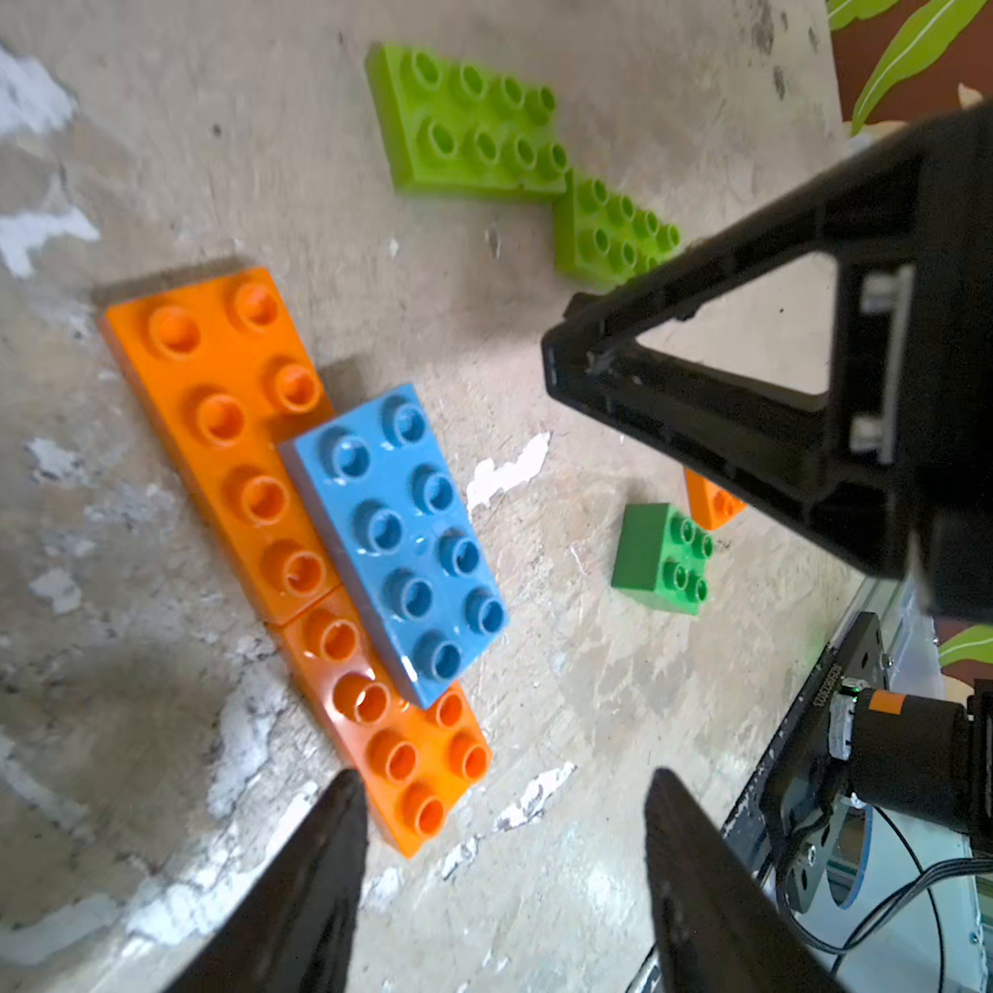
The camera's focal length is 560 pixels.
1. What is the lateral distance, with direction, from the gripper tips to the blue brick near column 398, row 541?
1.0in to the left
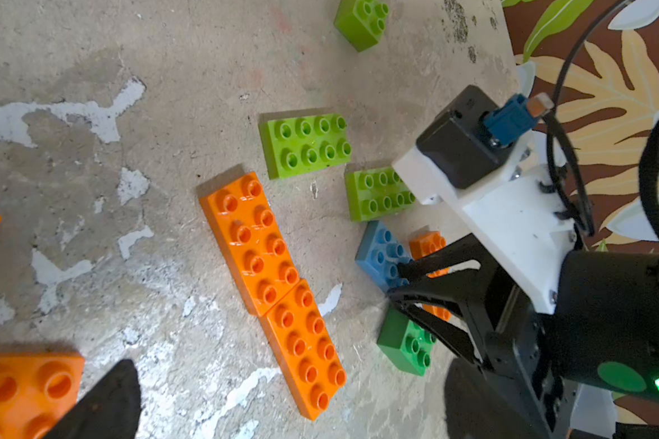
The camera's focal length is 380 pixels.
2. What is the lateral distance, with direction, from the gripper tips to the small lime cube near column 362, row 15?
1.9in to the right
